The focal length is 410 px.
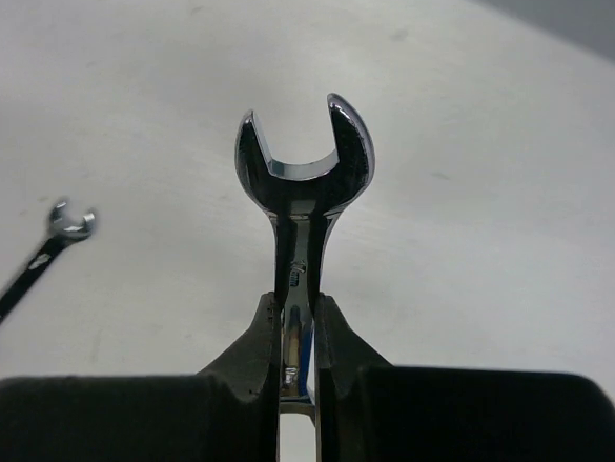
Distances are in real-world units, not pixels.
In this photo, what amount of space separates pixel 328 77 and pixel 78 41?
123mm

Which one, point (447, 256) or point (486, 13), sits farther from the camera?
point (447, 256)

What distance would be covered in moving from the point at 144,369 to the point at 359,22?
25.7 cm

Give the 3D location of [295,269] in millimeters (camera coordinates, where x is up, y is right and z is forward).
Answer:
(-12, -4, 127)

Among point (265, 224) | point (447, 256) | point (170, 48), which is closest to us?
point (170, 48)

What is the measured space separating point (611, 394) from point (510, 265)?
0.888 feet

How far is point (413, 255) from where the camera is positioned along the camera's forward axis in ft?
0.879

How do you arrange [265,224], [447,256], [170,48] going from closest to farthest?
[170,48] → [265,224] → [447,256]

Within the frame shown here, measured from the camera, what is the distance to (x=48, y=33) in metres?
0.195

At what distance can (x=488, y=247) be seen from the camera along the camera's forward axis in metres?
0.271

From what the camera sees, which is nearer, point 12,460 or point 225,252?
point 12,460

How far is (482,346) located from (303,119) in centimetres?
21.5

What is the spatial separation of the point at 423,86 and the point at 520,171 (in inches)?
3.26

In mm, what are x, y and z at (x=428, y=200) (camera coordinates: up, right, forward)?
(18, 74, 253)

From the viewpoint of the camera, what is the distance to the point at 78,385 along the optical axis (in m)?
0.034

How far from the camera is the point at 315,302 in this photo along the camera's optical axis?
0.432ft

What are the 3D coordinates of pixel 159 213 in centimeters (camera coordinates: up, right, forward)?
(1.0, -8.6, 23.8)

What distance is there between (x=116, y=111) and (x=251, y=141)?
144mm

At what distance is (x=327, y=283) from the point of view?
0.270 metres

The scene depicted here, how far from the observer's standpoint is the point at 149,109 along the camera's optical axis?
8.42 inches

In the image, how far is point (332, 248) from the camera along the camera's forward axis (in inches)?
10.23

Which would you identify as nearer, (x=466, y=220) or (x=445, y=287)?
(x=466, y=220)

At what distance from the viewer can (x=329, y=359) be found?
87 mm
